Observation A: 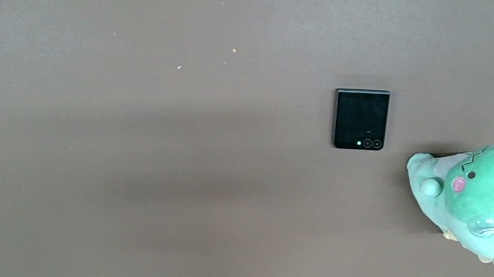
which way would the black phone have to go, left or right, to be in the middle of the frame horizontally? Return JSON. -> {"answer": "left"}
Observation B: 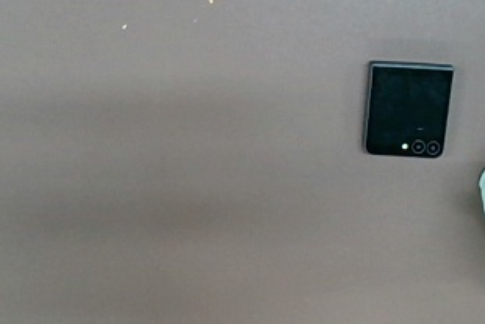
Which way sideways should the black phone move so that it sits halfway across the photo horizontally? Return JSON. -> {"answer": "left"}
